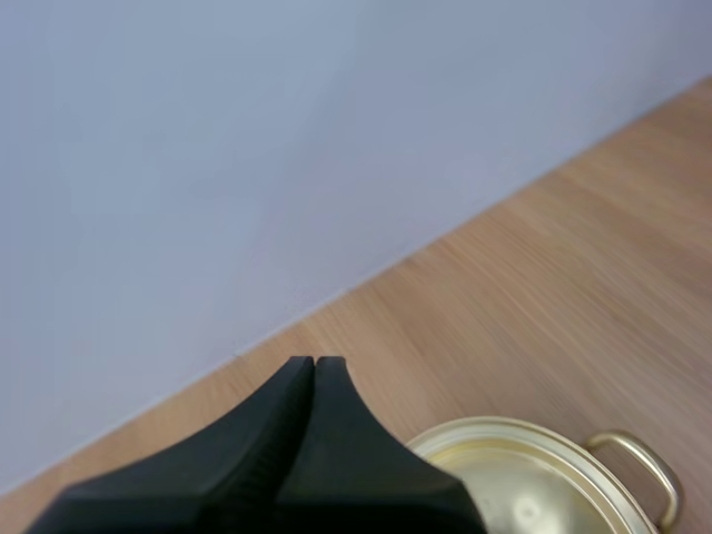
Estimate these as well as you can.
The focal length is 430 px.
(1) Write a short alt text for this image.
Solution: Dark gripper near shiny cookware on a wooden surface.
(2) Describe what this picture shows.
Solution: A round, gold-coloured metal piece of cookware with a looped handle sits on a wood-grain surface next to a pale wall, with a dark gripper in the foreground.
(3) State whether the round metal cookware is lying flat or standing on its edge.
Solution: Lying flat
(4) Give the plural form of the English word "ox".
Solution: The plural of "ox" is "oxen".
(5) Quick one: how much further out is the spot at (695, 139) than the spot at (656, 488)? Measure in centimetres. Roughly is fine. Don't use digits.
Solution: twenty centimetres
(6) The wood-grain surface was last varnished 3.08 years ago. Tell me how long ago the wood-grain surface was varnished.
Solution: 3.08 years ago
